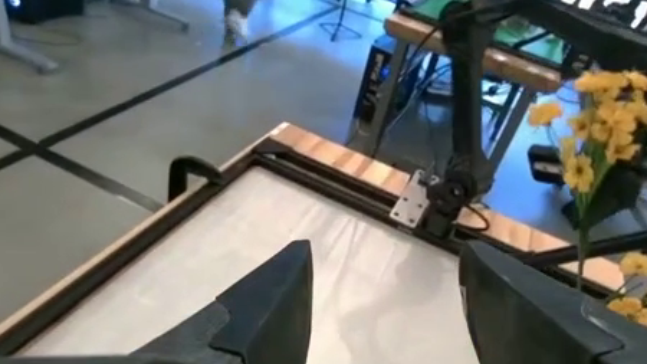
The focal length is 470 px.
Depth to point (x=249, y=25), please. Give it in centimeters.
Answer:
402.1 cm
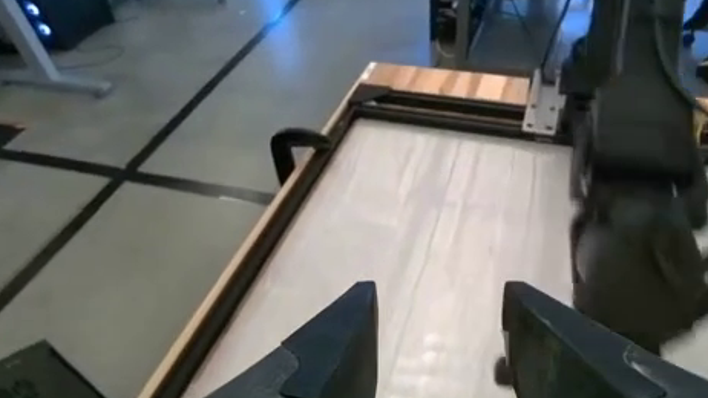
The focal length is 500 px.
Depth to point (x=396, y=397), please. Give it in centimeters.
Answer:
50.0 cm
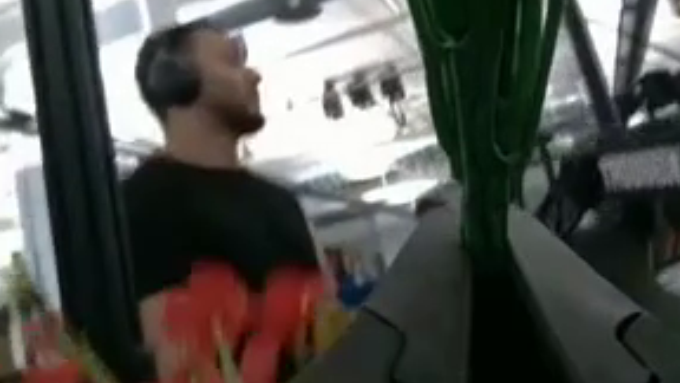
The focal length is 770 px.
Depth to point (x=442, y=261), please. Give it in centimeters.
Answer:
8.6 cm
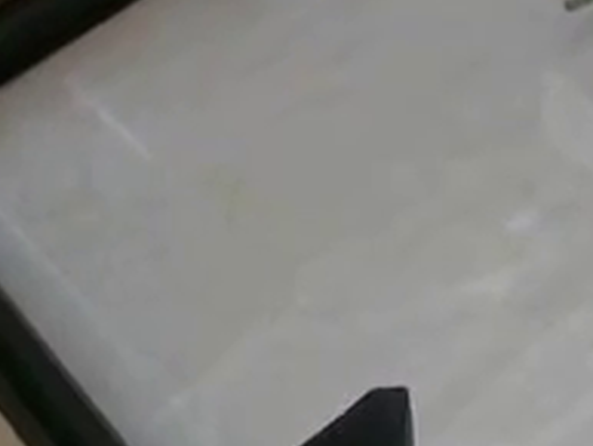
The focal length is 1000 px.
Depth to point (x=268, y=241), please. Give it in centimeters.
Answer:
34.1 cm
